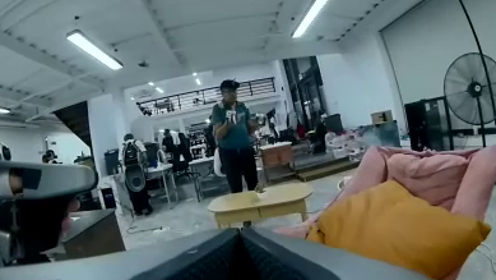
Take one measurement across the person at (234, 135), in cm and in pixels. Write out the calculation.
Physical size ≈ 44.9 cm
Endpoints: (215, 139), (252, 132)
Size in the image = sqrt((252 - 215)^2 + (139 - 132)^2) = 38 px
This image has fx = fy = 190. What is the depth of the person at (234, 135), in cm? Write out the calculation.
Depth = focal length * physical size / size in the image = 190 * 44.9 / 38 = 224.5 cm
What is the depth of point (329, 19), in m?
3.22
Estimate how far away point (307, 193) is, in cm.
162.1
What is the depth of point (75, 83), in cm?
335.8
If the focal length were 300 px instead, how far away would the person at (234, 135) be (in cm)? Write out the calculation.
Depth = focal length * physical size / size in the image = 300 * 44.9 / 38 = 354.5 cm
